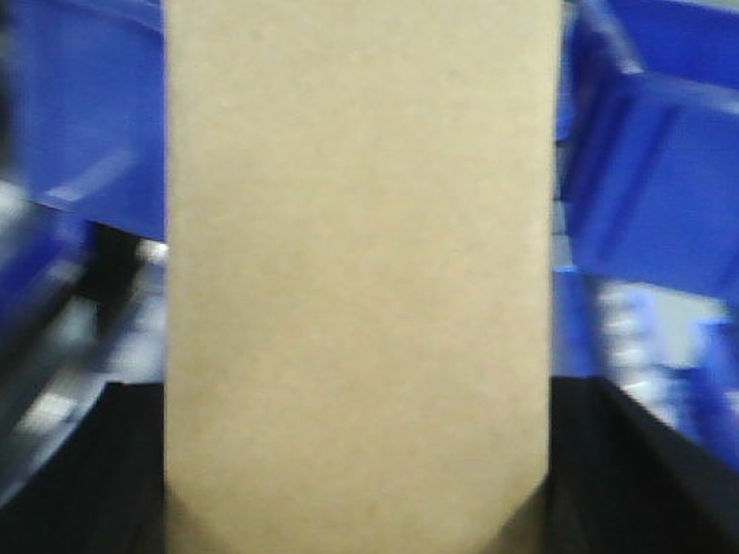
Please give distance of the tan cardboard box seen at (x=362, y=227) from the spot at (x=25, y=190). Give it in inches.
About 19.2 inches.

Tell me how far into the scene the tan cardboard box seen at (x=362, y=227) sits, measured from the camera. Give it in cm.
About 9.1 centimeters.

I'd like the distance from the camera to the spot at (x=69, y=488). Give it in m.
About 0.084 meters.

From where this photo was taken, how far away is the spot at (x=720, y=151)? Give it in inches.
About 21.9 inches.

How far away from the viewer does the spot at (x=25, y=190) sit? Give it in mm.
About 509 millimeters.

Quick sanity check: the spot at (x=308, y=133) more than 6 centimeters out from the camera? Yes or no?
Yes.

